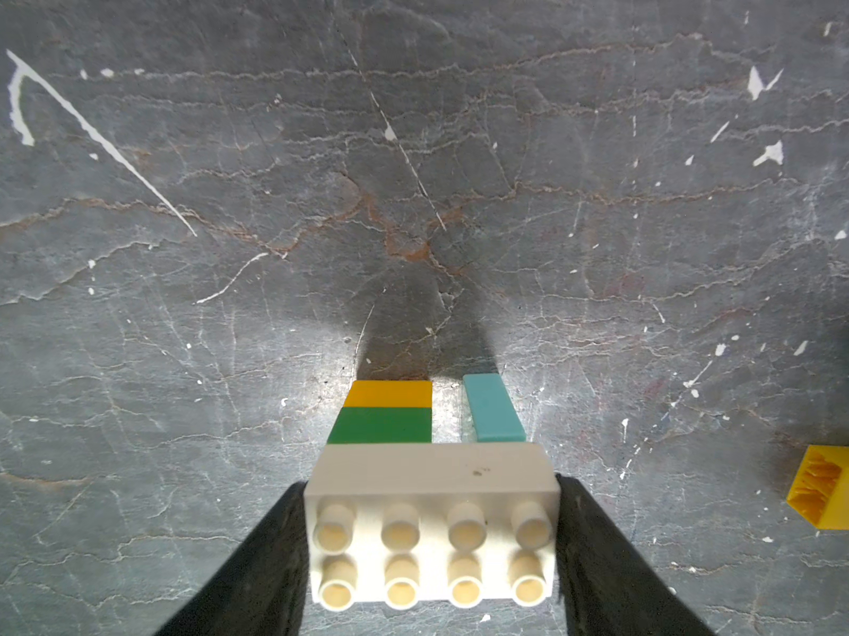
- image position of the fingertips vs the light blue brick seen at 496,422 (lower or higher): lower
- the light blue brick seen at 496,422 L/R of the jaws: right
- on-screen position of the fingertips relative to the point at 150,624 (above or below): above
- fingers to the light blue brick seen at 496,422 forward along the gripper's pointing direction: 1 inch
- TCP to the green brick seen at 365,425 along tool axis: 1 inch
